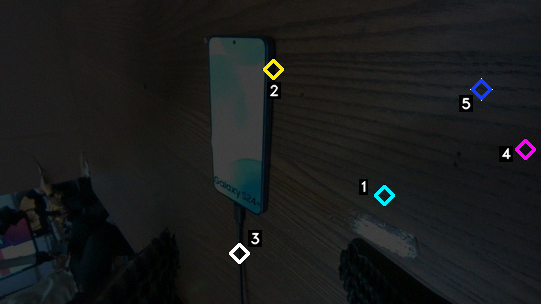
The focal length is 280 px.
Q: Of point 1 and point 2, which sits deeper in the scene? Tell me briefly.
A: Point 2 lies farther out.
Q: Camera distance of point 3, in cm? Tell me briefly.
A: The depth is 30.4 cm.
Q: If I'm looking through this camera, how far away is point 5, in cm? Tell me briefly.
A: Estimated at 12.7 cm.
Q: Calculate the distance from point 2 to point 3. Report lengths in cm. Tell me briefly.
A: Just about 20.3 cm.
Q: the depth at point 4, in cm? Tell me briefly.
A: Maybe 12.1 cm.
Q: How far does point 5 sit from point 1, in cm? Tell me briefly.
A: Straight line: 7.8 cm.
